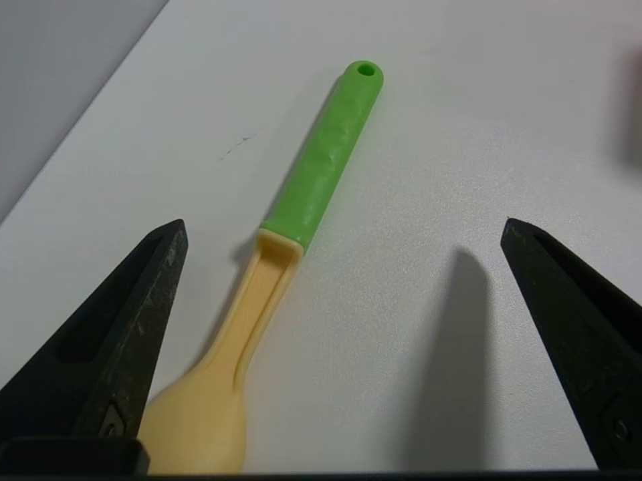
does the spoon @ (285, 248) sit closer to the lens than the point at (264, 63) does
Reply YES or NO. YES
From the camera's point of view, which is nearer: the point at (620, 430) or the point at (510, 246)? point at (620, 430)
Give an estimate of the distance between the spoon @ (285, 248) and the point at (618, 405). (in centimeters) 8.5
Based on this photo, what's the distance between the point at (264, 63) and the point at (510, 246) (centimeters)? 10.6
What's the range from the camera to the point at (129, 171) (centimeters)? 14.0
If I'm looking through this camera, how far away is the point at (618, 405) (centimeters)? 7.7
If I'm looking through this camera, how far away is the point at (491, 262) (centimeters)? 13.9
